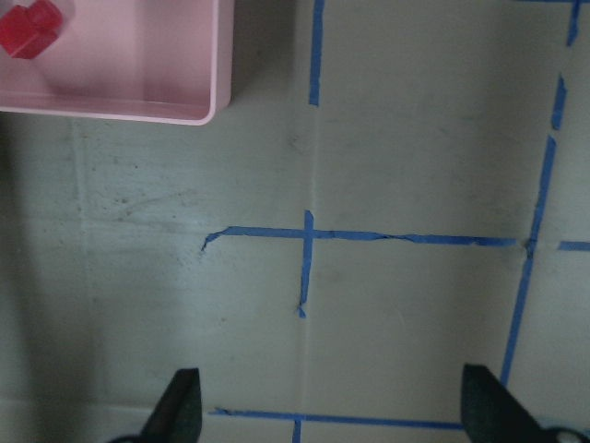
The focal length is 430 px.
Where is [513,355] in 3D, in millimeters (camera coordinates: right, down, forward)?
(251, 156, 497)

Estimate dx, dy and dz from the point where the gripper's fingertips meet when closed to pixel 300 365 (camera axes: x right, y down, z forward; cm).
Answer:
(-0.8, 11.5, 35.4)

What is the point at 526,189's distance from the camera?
1.447 ft

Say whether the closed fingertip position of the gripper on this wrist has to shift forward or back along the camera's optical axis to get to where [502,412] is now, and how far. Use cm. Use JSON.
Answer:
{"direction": "back", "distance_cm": 4.4}

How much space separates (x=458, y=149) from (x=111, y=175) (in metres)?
0.363

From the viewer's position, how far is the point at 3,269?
19.55 inches

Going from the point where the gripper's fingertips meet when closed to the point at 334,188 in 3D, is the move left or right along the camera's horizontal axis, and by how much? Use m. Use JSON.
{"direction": "right", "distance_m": 0.027}

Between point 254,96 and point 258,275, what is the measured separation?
0.193 metres

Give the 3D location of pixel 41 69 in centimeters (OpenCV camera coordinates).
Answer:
(-25.6, -15.2, 42.8)

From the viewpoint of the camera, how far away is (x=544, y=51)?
402mm

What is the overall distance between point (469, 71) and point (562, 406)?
1.351ft

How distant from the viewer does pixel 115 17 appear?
410mm

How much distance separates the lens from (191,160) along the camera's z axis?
44.9 cm

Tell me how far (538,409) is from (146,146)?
54.8cm

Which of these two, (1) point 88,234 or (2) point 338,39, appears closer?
(2) point 338,39

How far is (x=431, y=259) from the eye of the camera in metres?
0.468

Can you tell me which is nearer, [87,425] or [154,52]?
[154,52]

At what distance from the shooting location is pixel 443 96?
0.418 meters

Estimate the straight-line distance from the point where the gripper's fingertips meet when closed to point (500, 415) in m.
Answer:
0.062

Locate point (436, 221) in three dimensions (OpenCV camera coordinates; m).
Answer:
(0.148, 0.000, 0.456)

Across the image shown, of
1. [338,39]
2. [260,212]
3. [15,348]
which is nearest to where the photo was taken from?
[338,39]

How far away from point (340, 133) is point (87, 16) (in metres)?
0.270

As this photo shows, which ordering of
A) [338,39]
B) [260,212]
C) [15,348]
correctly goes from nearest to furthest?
[338,39] < [260,212] < [15,348]

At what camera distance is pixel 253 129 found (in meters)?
0.437

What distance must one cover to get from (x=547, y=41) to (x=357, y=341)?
365 millimetres

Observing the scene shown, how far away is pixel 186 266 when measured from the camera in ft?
1.588

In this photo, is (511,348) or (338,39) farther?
(511,348)
